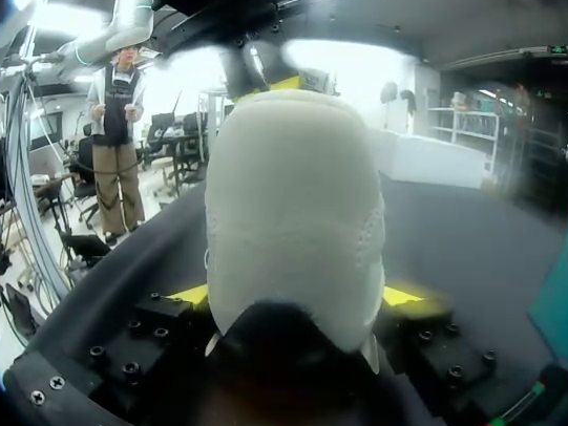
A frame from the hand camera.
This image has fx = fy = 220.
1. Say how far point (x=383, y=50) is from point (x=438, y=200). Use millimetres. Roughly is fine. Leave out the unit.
5082
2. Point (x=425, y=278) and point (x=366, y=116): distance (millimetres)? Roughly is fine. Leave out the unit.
4838
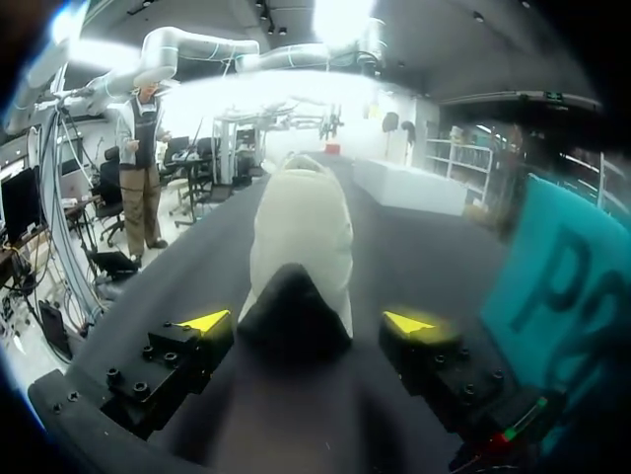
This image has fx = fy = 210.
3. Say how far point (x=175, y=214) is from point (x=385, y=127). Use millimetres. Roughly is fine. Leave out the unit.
4489
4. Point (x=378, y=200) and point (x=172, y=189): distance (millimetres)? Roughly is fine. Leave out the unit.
2802
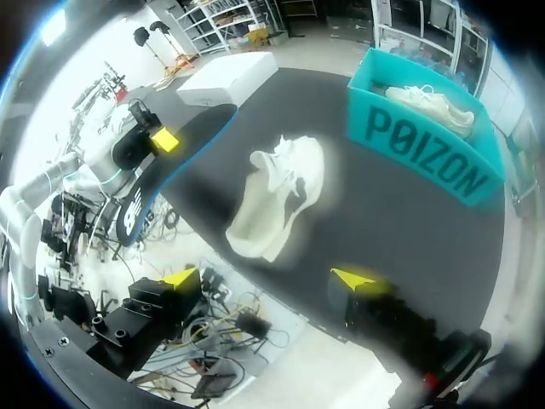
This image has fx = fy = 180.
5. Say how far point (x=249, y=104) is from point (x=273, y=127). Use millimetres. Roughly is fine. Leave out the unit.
174
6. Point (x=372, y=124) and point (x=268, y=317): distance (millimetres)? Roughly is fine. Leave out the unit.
1017
